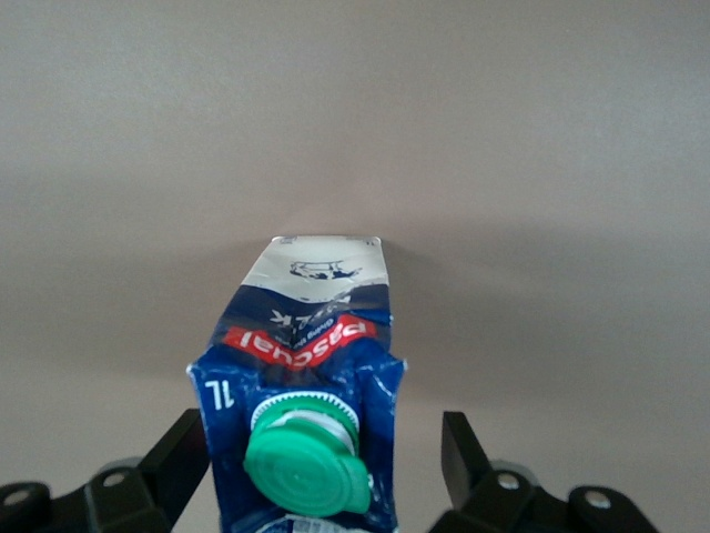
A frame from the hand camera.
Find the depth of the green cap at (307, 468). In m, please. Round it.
0.11m.
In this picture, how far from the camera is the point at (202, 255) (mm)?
296mm.
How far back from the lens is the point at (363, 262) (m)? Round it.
0.24m.
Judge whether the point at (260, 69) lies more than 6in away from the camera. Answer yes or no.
Yes.
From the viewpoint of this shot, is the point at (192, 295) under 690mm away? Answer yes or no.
Yes.
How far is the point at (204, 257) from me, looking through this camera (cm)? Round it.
30cm.
